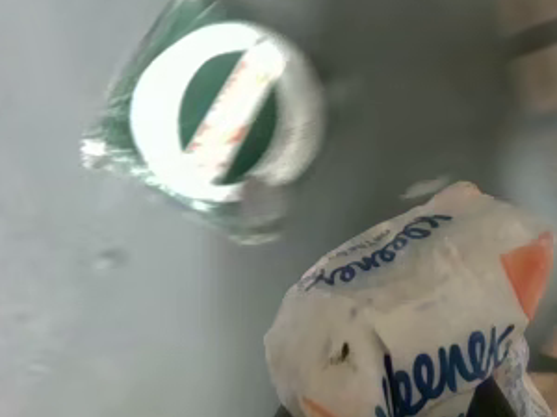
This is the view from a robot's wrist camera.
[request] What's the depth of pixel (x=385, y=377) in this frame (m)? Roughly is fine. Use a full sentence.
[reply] Looking through the camera, pixel (x=385, y=377) is about 0.07 meters away.
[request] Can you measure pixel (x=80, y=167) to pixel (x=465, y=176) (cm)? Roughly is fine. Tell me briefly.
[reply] Straight-line distance, pixel (x=80, y=167) to pixel (x=465, y=176): 15 centimeters.
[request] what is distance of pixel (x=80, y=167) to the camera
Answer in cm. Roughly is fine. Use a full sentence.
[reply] Measured from the camera, pixel (x=80, y=167) is 21 centimeters away.
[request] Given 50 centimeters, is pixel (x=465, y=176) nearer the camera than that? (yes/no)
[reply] yes
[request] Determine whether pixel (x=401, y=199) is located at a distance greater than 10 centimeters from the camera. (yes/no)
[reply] yes
